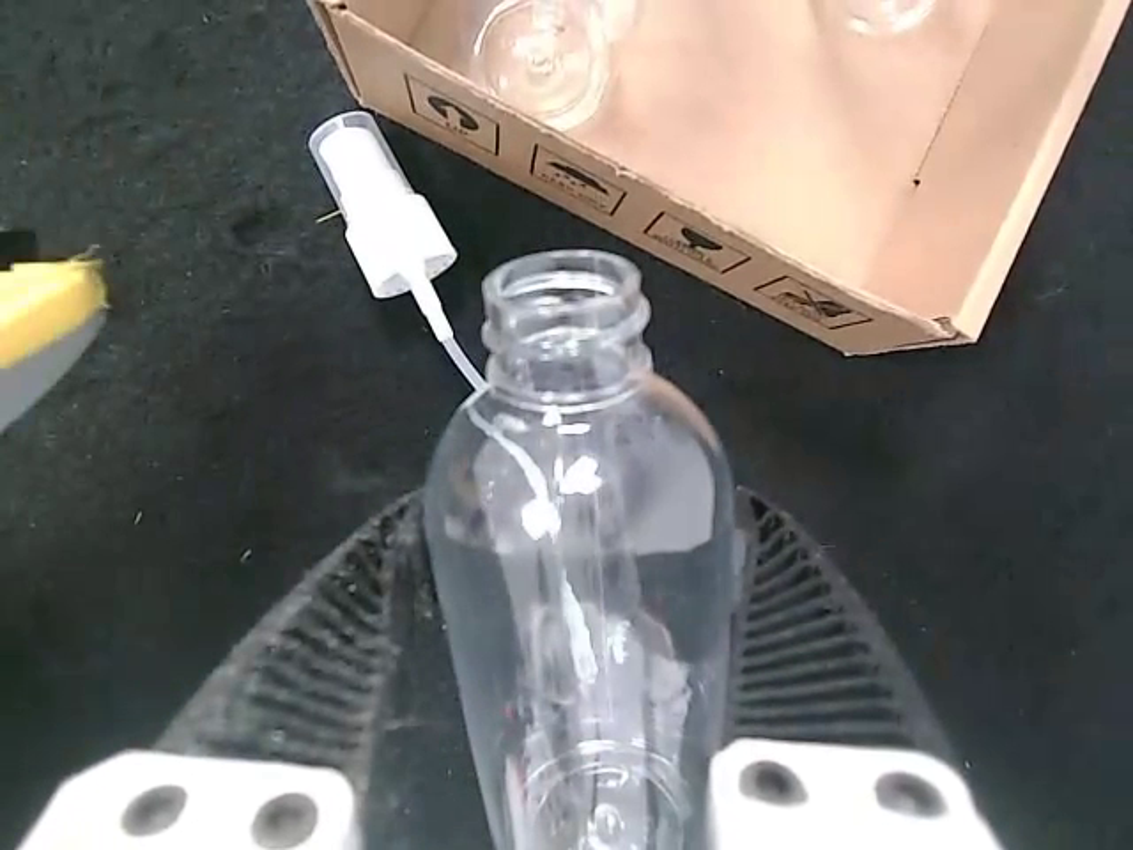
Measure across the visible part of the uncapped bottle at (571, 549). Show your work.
True size ≈ 4.6 cm
Endpoints: (427, 549), (739, 549)
Apparent size = 739 - 427 = 312 px
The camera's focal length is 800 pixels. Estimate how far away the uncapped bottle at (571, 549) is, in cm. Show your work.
Depth = focal length * true size / apparent size = 800 * 4.6 / 312 = 11.8 cm
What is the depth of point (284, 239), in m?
0.215
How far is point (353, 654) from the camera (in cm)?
9.8
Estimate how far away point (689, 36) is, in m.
0.223
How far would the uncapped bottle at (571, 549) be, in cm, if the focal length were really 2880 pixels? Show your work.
Depth = focal length * true size / apparent size = 2880 * 4.6 / 312 = 42.5 cm
